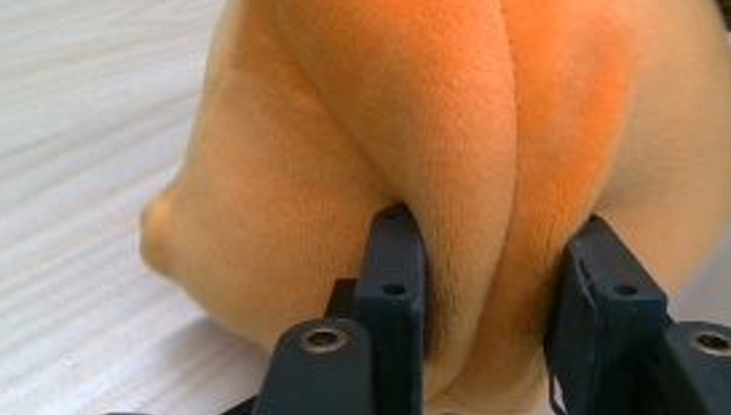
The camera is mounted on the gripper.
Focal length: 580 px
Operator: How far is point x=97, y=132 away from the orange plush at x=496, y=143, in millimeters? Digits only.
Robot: 175
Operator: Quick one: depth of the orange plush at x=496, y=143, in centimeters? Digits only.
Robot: 8.5
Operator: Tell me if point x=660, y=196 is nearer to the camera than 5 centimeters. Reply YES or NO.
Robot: NO.
